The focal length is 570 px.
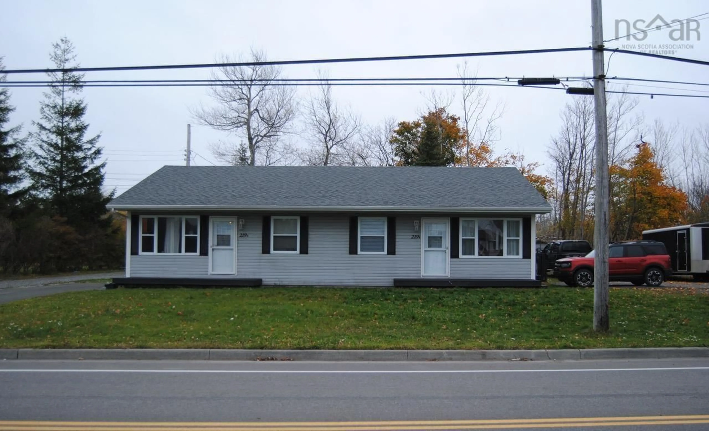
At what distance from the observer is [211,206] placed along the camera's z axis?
64.0 ft

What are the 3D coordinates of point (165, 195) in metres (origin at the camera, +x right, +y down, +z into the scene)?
(-6.76, -0.71, 20.52)

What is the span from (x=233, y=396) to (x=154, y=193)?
14586 mm

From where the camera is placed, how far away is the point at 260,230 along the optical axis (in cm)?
2011

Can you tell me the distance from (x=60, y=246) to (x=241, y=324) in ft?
87.0

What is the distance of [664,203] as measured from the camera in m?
41.1

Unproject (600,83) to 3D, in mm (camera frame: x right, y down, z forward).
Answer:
(5511, -2965, 12812)

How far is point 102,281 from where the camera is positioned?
1011 inches

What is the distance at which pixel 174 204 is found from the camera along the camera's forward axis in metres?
19.7

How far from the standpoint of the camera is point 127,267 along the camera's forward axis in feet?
66.4

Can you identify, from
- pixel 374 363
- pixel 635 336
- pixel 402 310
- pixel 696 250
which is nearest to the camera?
pixel 374 363

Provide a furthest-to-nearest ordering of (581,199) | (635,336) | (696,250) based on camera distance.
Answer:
(581,199) > (696,250) > (635,336)

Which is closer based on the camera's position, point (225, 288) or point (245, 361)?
point (245, 361)

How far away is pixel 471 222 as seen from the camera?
20109 millimetres

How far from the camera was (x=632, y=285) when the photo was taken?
2327cm

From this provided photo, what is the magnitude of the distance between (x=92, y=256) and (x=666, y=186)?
41.0 m

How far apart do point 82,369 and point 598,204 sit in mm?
10859

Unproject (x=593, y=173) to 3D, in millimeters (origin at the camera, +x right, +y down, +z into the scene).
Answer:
(18397, -3267, 44125)

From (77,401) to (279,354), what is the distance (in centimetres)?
419

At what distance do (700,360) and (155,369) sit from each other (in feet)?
33.1

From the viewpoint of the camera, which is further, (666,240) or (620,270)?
(666,240)

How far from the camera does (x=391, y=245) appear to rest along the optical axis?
65.4ft
